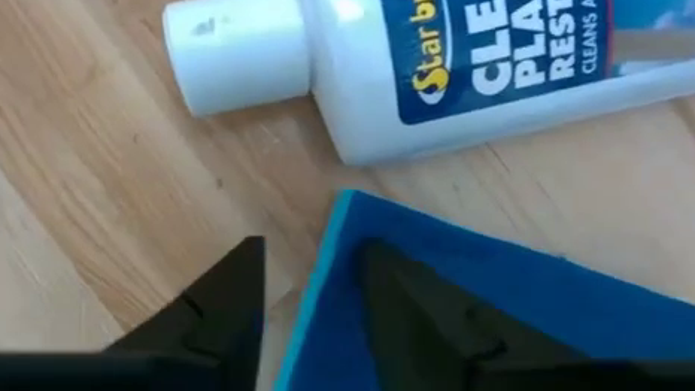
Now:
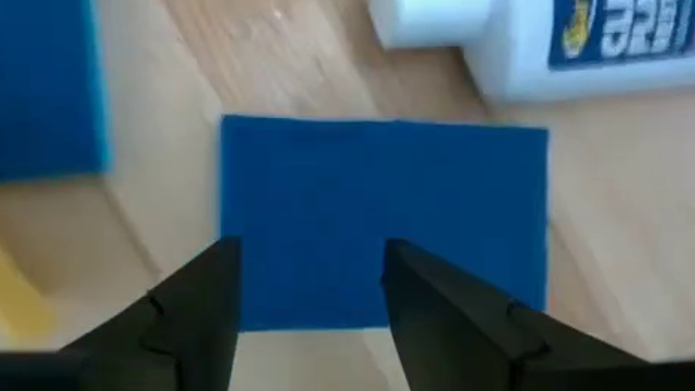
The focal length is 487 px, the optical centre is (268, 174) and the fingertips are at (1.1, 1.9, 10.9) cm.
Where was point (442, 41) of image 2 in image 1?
[262, 99]
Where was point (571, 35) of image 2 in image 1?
[424, 74]
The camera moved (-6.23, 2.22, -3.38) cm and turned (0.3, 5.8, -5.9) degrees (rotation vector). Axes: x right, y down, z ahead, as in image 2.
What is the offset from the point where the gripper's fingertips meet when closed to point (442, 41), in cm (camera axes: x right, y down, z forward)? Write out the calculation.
Match in image 1: (262, 99)
Lens distortion: small
Corrected for the turn = (262, 99) rotated by (-0.3, -5.8, 5.9) degrees = (220, 98)
Shift in x = 220 - 442 = -222 px
Pixels from centre = 220 - 268 = -48 px
Depth = (focal length · move right - pixels from centre · move ahead) / shift = (487 · (-6.23) - (-48) · (-3.38)) / (-222) = (-3034.01 - 162.24) / (-222) = -3196.25 / (-222) = 14.4 cm
Right of the camera = (x - centre x) · depth / focal length = (442 - 268) · 14.4 / 487 = 5.1 cm
Down from the camera = (y - centre y) · depth / focal length = (41 - 174) · 14.4 / 487 = -3.9 cm
Offset = (right, down, depth) - fingertips = (5.1, -3.9, 14.4) - (1.1, 1.9, 10.9) = (4.0, -5.8, 3.5) cm
Between the fingers? no
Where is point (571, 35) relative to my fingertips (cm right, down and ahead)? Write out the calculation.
Match in image 1: (424, 74)
Lens distortion: small
Corrected for the turn = (424, 74) rotated by (-0.3, -5.8, 5.9) degrees = (380, 93)
Shift in x = 380 - 571 = -191 px
Pixels from centre = 380 - 268 = 112 px
Depth = (focal length · move right - pixels from centre · move ahead) / shift = (487 · (-6.23) - 112 · (-3.38)) / (-191) = (-3034.01 - (-378.56)) / (-191) = -2655.45 / (-191) = 13.9 cm
Right of the camera ≈ 8.8 cm
Down from the camera ≈ -4.0 cm
Offset = (right, down, depth) - fingertips = (8.8, -4.0, 13.9) - (1.1, 1.9, 10.9) = (7.7, -5.9, 3.0) cm
Between the fingers? no
